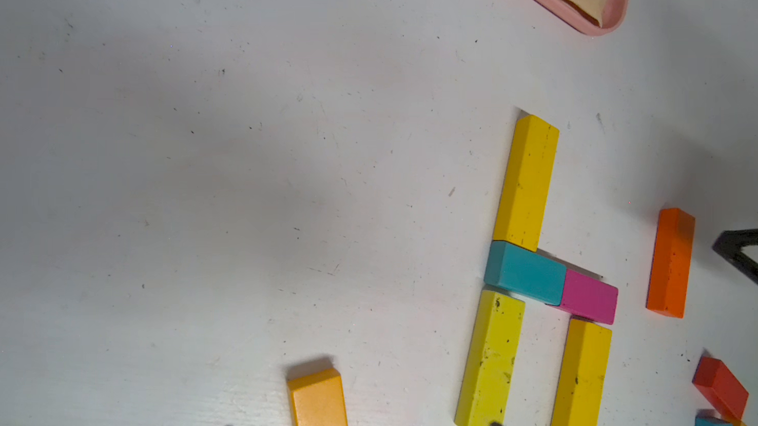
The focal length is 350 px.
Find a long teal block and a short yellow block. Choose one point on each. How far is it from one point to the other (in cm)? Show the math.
Long teal block: at (522, 272), depth ≈ 23.8 cm
Short yellow block: at (587, 343), depth ≈ 25.9 cm
Offset in the image plane ≈ 7.9 cm
Depth offset = 25.9 - 23.8 = 2.1 cm
Total distance = √(offset in the image plane² + depth offset²) = √(7.9² + 2.1²) = 8.2 cm
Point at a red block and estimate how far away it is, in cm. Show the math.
Location: (717, 384)
Opposite edges: (699, 363), (743, 413)
Span in the image = √((743 - 699)² + (413 - 363)²) = 67 px
True span ≈ 6.1 cm
Distance from the camera = focal length · true span / span in the image = 350 · 6.1 / 67 = 31.9 cm
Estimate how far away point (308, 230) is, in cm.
20.2
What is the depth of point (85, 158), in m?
0.166
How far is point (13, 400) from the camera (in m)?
0.154
